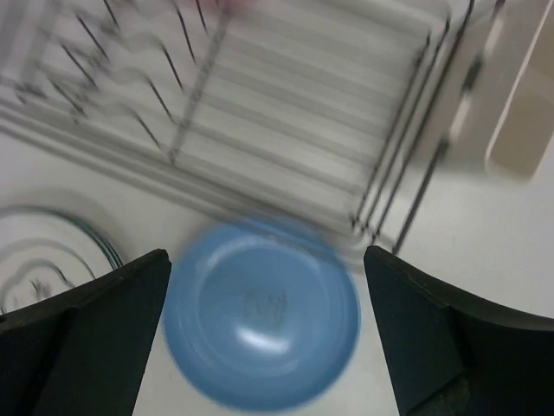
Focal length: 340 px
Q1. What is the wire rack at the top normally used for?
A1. A rack like that is normally used to hold washed dishes while they dry.

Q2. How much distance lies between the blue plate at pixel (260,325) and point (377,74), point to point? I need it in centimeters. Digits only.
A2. 28.0

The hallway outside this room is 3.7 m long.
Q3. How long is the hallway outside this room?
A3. The hallway is 3.7 m long.

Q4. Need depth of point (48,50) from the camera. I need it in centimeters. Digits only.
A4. 34.5

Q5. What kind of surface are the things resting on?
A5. They are resting on a plain, whitish flat surface.

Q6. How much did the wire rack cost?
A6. I can't tell what the rack cost from a photo.

